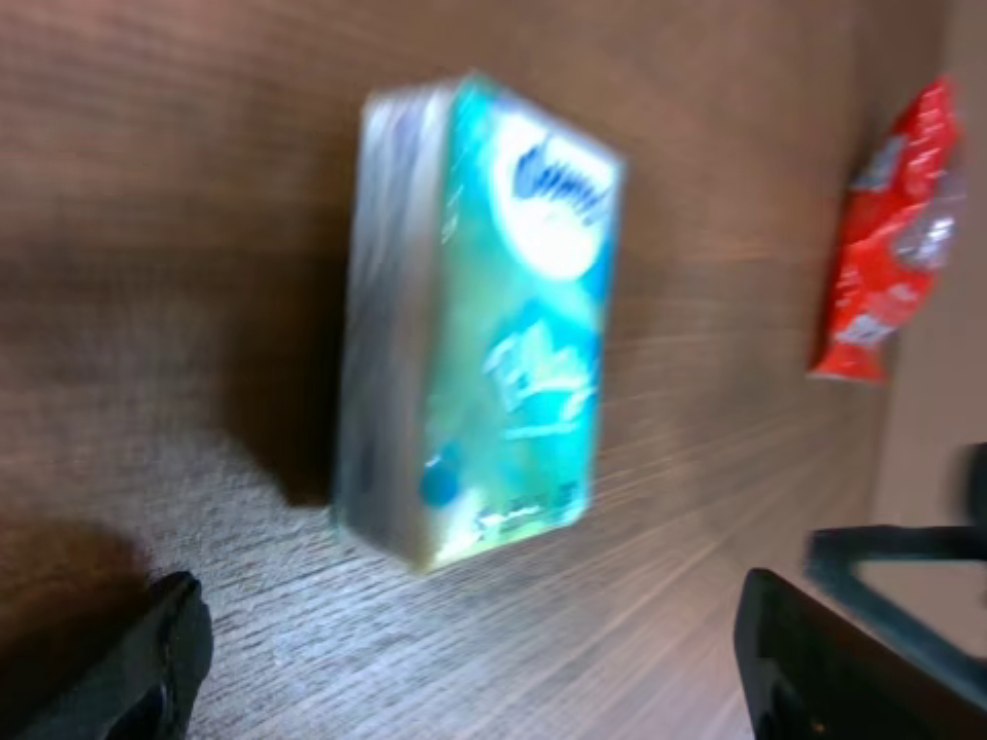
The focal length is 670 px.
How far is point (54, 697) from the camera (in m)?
0.06
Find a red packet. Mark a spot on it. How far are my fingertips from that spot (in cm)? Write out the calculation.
Where the fingertips would meet: pixel (467, 607), depth ≈ 9.5 cm
Red packet: pixel (905, 196), depth ≈ 34.6 cm
Forward = object depth - fingertip depth = 34.6 - 9.5 = 25.1 cm
Right of the fingertips ≈ 22.6 cm
Down from the fingertips ≈ -12.5 cm
Straight-line distance = √(forward² + right² + down²) = √(25.1² + 22.6² + (-12.5)²) = 36.0 cm
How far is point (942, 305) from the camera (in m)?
0.56
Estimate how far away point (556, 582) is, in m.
0.19
